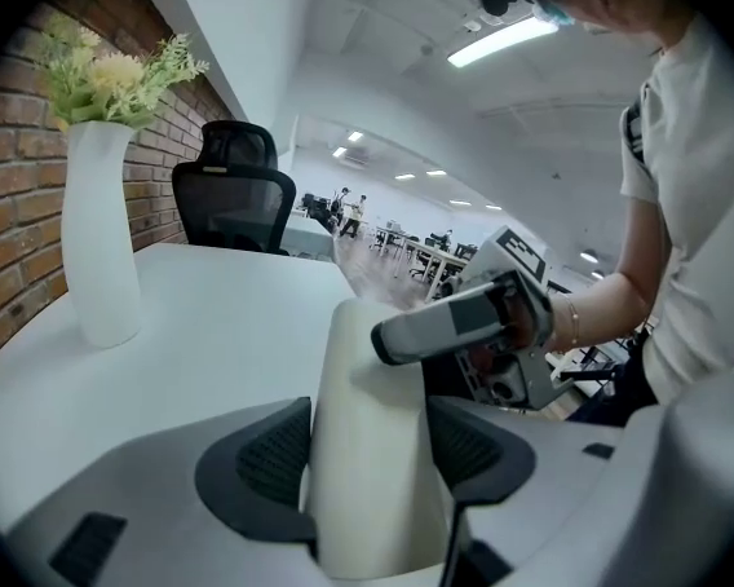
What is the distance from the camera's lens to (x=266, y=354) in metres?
0.219

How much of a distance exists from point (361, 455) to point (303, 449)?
0.093 ft

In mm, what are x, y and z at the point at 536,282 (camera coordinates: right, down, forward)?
(137, -10, 128)

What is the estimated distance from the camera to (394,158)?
15.928 feet

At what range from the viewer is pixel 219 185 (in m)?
0.526

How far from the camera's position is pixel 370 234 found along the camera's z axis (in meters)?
5.660

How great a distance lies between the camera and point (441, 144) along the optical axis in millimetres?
2634

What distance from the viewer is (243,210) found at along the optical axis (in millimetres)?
608

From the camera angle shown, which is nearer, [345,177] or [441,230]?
[345,177]

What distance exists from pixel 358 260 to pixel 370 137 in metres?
2.320

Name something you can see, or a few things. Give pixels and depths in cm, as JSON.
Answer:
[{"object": "black office chair", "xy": [234, 199], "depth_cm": 57.4}]

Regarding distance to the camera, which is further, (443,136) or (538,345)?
(443,136)

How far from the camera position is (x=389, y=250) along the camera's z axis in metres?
5.650

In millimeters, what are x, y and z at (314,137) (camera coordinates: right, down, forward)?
(-1409, -4201, 4407)

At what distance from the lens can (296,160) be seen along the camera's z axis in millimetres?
4659

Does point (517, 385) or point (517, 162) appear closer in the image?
point (517, 385)

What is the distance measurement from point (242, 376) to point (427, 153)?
3.640m

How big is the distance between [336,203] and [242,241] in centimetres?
451.4
